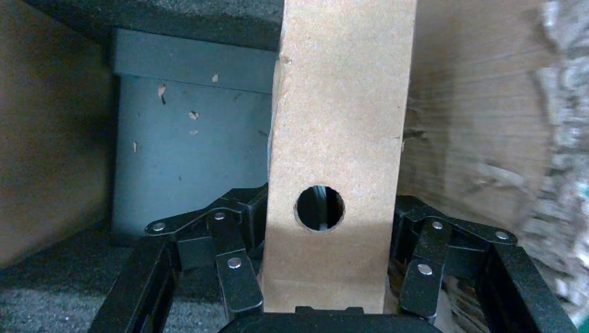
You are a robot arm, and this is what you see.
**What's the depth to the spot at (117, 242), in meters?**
0.294 meters

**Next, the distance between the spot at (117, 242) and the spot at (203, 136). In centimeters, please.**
13.6 centimeters

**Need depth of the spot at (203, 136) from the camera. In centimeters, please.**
28.0 centimeters

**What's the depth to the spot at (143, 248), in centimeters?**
9.5 centimeters

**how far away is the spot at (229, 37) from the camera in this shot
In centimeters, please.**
25.0 centimeters

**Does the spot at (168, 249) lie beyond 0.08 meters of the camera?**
Yes

